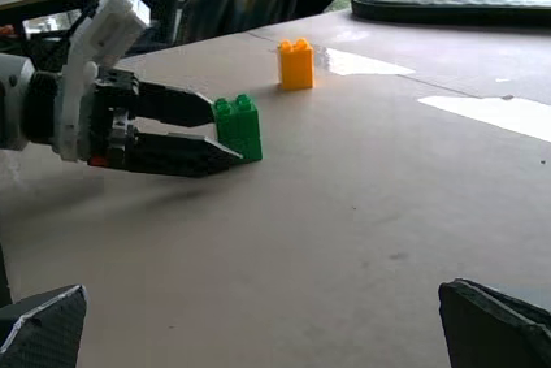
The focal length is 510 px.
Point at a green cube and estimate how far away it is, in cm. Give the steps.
Position in the image: (239, 126)
Endpoints: (235, 97), (239, 155)
Size in the image = sqrt((239 - 235)**2 + (155 - 97)**2) = 58 px
True size ~ 4.2 cm
Depth = focal length * true size / size in the image = 510 * 4.2 / 58 = 36.9 cm
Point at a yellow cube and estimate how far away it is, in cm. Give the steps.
Position in the image: (294, 64)
Endpoints: (295, 40), (295, 90)
Size in the image = 90 - 40 = 50 px
True size ~ 4.8 cm
Depth = focal length * true size / size in the image = 510 * 4.8 / 50 = 49.0 cm
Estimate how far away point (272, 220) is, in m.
0.30
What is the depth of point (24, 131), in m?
0.35
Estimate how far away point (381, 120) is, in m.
0.41
